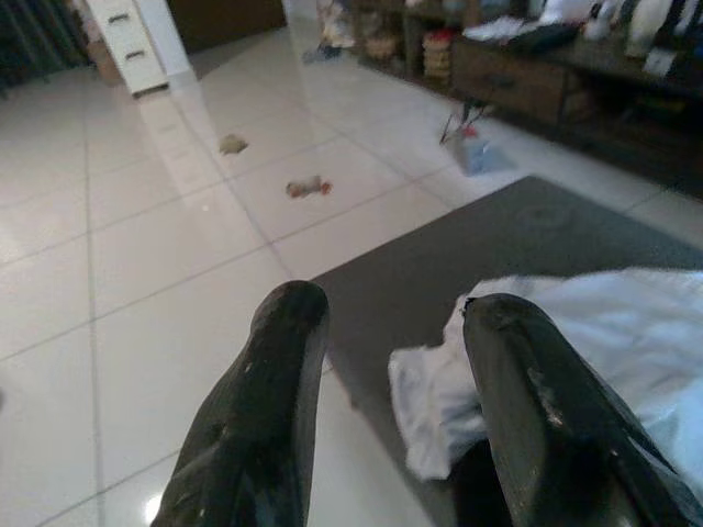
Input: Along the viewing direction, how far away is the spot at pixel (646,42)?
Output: 1.174 m
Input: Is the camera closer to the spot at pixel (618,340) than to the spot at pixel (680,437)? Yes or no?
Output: no
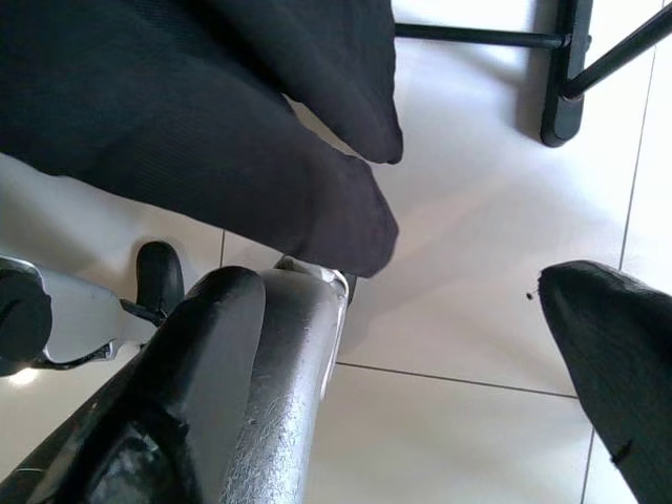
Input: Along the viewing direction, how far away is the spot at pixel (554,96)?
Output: 0.538 m
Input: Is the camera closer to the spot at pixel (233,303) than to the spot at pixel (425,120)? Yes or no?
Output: yes
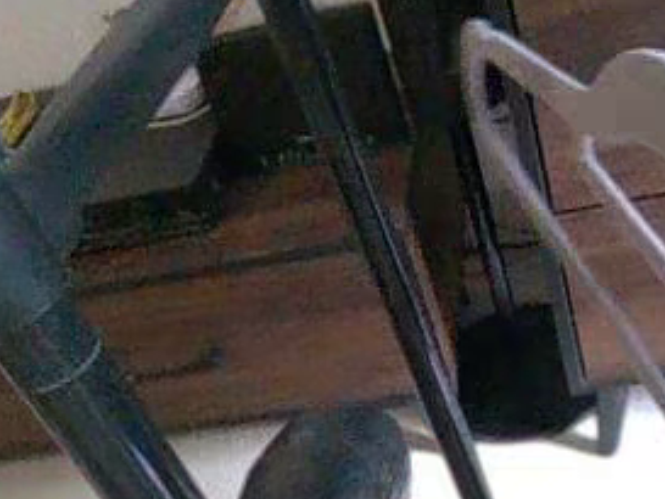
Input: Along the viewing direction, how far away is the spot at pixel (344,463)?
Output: 0.078 m
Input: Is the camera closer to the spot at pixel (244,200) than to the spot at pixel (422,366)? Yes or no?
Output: no
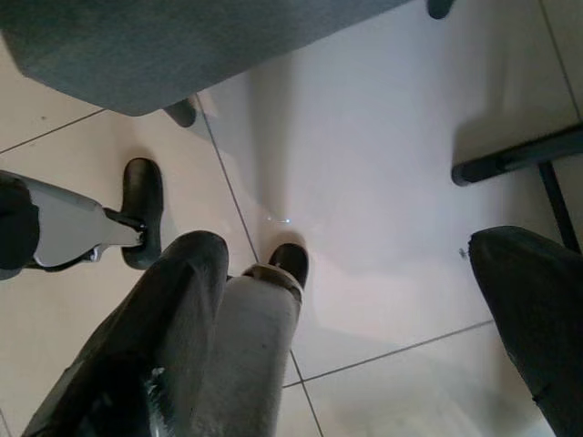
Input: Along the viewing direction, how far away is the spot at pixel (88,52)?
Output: 0.278 m
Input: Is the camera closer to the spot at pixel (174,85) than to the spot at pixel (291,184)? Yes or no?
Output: yes
